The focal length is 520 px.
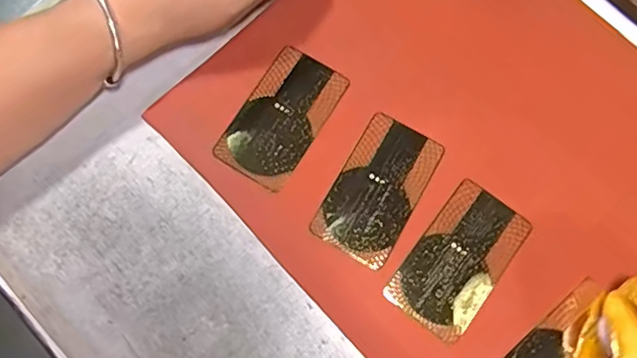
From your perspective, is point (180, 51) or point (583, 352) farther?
point (180, 51)

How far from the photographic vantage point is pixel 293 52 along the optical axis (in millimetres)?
329

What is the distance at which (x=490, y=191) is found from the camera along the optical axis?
1.024ft

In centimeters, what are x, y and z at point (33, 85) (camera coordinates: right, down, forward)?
(-15.3, -5.0, 28.1)

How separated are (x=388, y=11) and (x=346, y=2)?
0.03 metres

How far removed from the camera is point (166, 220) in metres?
0.31

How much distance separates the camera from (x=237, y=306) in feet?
0.99

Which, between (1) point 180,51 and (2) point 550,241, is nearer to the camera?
(2) point 550,241

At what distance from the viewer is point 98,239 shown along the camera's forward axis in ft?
1.01

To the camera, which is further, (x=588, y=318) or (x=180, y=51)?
(x=180, y=51)

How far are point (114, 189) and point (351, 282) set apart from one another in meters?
0.15

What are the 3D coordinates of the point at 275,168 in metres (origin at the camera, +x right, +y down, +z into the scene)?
(-0.026, -0.007, 0.313)

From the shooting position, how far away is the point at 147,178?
0.32 m

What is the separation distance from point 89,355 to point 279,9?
0.780 feet

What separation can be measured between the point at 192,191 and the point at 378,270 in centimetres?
12.0

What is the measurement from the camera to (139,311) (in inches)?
11.77

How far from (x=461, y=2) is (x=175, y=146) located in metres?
0.21

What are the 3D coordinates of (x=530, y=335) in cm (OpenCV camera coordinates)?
(11.8, 8.7, 29.1)

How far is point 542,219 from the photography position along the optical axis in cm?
31.0

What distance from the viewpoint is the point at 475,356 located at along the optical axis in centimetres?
28.7

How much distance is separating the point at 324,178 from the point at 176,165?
0.298 feet
